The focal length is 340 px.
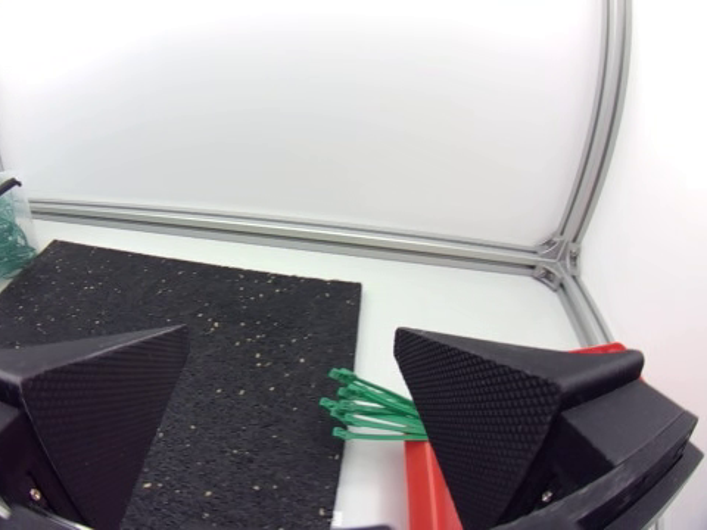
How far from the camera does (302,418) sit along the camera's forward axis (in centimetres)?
30.3

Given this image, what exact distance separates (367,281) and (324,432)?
0.820 feet

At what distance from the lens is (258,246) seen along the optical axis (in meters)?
0.544

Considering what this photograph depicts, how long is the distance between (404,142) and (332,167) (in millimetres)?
120

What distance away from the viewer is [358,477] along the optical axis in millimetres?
269

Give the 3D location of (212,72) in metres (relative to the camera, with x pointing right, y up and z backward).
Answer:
(-0.205, 0.296, -0.418)

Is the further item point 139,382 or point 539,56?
point 539,56

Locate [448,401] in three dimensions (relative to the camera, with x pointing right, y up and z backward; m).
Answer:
(0.024, -0.033, -0.076)

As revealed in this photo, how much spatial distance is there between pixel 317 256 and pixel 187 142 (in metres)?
0.296

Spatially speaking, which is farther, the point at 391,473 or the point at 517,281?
the point at 517,281

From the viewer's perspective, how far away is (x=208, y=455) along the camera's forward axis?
253 mm

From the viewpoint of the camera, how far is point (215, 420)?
0.284 metres

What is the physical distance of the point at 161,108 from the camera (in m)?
0.450

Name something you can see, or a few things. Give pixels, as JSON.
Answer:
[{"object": "ties", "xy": [368, 410]}]

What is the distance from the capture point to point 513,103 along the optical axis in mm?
426

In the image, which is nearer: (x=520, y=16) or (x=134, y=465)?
(x=134, y=465)

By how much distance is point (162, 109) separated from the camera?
1.484 feet

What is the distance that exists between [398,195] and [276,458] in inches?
16.51
